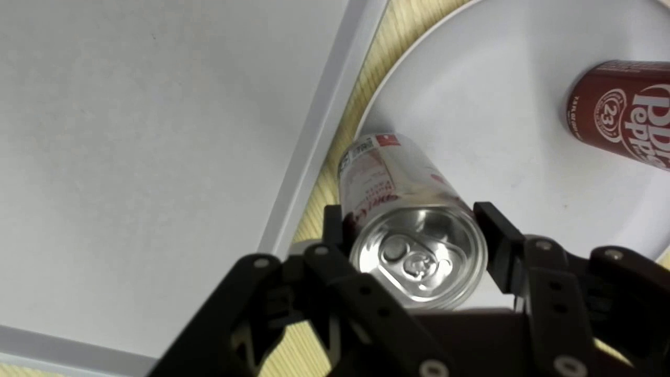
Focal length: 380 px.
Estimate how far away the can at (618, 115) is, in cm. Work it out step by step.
Real size ~ 5.9 cm
Endpoints: (618, 60), (618, 154)
Size in the image = 154 - 60 = 94 px
Depth = focal length * real size / size in the image = 380 * 5.9 / 94 = 23.9 cm
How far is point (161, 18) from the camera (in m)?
0.224
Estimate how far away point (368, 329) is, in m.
0.080
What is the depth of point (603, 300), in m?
0.118
